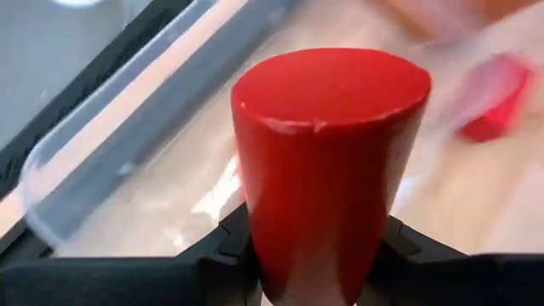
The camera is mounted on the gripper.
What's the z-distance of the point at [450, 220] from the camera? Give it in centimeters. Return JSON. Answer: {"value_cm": 20.1}
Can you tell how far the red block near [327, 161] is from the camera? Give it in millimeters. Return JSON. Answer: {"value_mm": 44}
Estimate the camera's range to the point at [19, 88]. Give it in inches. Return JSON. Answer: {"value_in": 7.2}
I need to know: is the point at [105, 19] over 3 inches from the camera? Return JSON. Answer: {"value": true}
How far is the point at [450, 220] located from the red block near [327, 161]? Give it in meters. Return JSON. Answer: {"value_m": 0.204}
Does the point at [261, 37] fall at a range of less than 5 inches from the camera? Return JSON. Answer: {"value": false}
